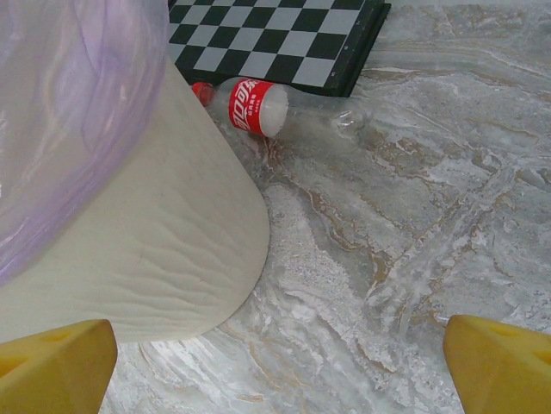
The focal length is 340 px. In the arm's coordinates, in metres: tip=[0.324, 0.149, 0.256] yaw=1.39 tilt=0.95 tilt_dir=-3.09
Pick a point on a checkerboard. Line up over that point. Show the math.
Checkerboard: at (275, 43)
Going straight down, the gripper lands at: (364, 363)
Error right in the picture ≈ -0.058 m
Error up in the picture ≈ 0.374 m
Picture right, in the arm's axes = (cos(yaw), sin(yaw)) = (cos(1.39), sin(1.39)) = (0.180, 0.984)
Picture up, in the arm's axes = (-sin(yaw), cos(yaw)) = (-0.984, 0.180)
Move = error right × picture right + error up × picture up = -0.058 × (0.180, 0.984) + 0.374 × (-0.984, 0.180) = (-0.378, 0.010) m
New position = tip + move = (0.324, 0.149) + (-0.378, 0.010) = (-0.054, 0.159) m
Length of the move = √((-0.378)² + 0.010²) = 0.378 m
Lined up already (within 0.02 m)? 0.378 ≥ 0.02, so no
